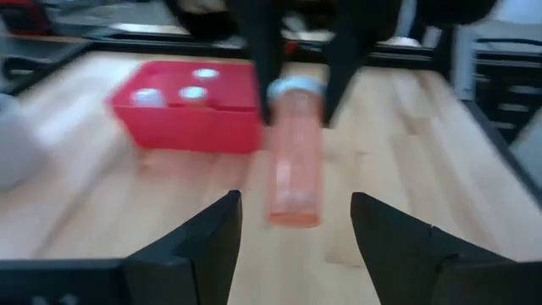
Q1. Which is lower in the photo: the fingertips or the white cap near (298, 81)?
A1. the fingertips

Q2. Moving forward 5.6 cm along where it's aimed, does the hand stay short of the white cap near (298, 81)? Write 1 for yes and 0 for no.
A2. 0

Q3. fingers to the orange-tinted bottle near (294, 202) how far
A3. 0.9 cm

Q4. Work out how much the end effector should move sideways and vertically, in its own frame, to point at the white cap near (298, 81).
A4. right by 0.1 cm; up by 4.5 cm

